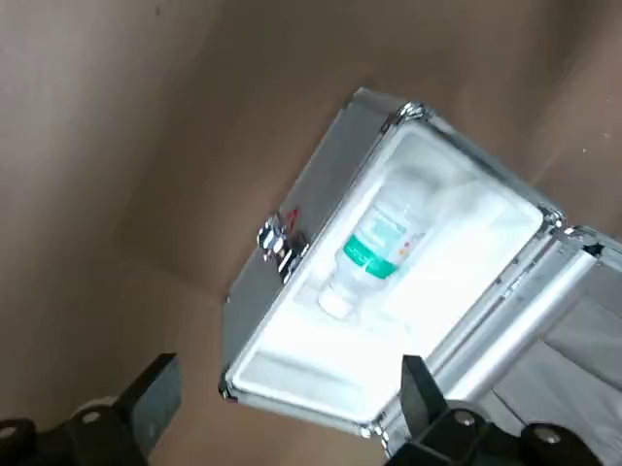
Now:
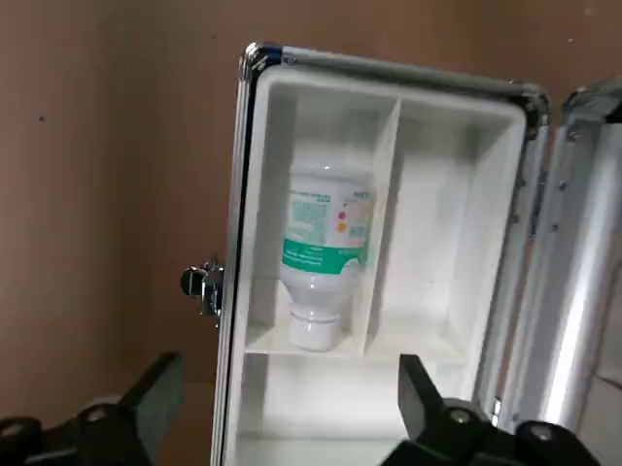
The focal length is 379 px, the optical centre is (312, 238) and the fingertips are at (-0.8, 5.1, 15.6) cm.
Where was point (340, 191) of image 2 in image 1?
[413, 228]
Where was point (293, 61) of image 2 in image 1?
[431, 124]
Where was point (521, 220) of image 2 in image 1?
[501, 284]
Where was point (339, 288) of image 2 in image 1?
[374, 287]
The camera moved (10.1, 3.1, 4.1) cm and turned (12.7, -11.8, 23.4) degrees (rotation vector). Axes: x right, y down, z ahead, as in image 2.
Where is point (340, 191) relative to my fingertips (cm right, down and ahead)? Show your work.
Same point in image 1: (413, 228)
Lens distortion: small
Corrected for the turn = (413, 228) rotated by (-12.7, 11.8, -23.4) degrees = (506, 253)
Disparity in x = 506 - 340 = 166 px
Pixels from centre = 506 - 312 = 194 px
Depth = (focal length * move right - pixels from centre * move ahead) / disparity = (379 * 10.1 - 194 * 4.1) / 166 = (3827.9 - 795.4) / 166 = 3032.5 / 166 = 18.3 cm
Right of the camera = (x - centre x) * depth / focal length = (340 - 312) * 18.3 / 379 = 1.4 cm
Down from the camera = (y - centre y) * depth / focal length = (191 - 238) * 18.3 / 379 = -2.3 cm
From the fingertips = (right, down, depth) - fingertips = (1.4, -2.3, 18.3) - (-0.8, 5.1, 15.6) = (2.2, -7.4, 2.7) cm
Between the fingers? no
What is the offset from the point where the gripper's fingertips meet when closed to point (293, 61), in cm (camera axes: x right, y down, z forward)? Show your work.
Same point in image 1: (431, 124)
Lens distortion: small
Corrected for the turn = (431, 124) rotated by (-12.7, 11.8, -23.4) degrees = (471, 150)
Disparity in x = 471 - 293 = 178 px
Pixels from centre = 471 - 312 = 159 px
Depth = (focal length * move right - pixels from centre * move ahead) / disparity = (379 * 10.1 - 159 * 4.1) / 178 = (3827.9 - 651.9) / 178 = 3176 / 178 = 17.8 cm
Right of the camera = (x - centre x) * depth / focal length = (293 - 312) * 17.8 / 379 = -0.9 cm
Down from the camera = (y - centre y) * depth / focal length = (61 - 238) * 17.8 / 379 = -8.3 cm
From the fingertips = (right, down, depth) - fingertips = (-0.9, -8.3, 17.8) - (-0.8, 5.1, 15.6) = (-0.1, -13.4, 2.2) cm
Between the fingers? no
